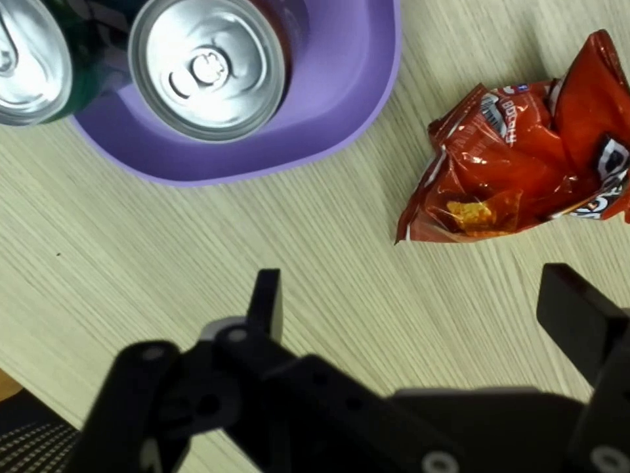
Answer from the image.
<question>does the spot at pixel (x=327, y=341) sit closer to the lens than the spot at pixel (x=457, y=92) does</question>
<answer>no</answer>
<question>How far is the spot at pixel (x=457, y=92) away from the spot at pixel (x=327, y=341)? Round it. Reply in plain English.</question>
<answer>8 inches or so.</answer>
<question>Find the distance between the spot at pixel (x=493, y=21) and the camera. Round it. Reply in plain English.</question>
<answer>That's 10 inches.</answer>
<question>What's the spatial distance between the spot at pixel (x=107, y=144) and the spot at pixel (x=508, y=23)? Round it. Reply in plain English.</question>
<answer>Somewhere around 9 inches.</answer>
<question>Which is the closer of the two, the spot at pixel (x=107, y=144) or the spot at pixel (x=591, y=137)? Reply in plain English.</question>
<answer>The spot at pixel (x=591, y=137), it seems.</answer>
